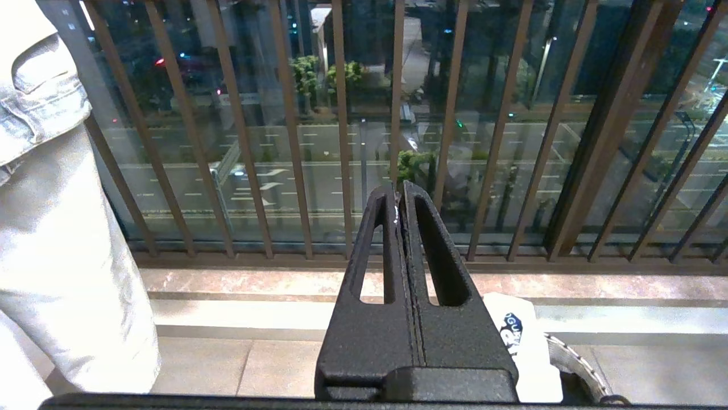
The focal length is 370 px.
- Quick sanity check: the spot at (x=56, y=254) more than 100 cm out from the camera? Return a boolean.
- false
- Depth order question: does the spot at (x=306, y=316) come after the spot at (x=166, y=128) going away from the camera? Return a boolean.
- true
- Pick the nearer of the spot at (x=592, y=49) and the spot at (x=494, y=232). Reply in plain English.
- The spot at (x=592, y=49) is closer.
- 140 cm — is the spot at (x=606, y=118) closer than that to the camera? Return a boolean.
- true
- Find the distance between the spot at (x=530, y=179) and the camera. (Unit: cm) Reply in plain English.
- 100.5 cm from the camera.
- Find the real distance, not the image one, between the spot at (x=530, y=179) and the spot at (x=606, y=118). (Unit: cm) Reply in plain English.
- 22.5 cm or so.
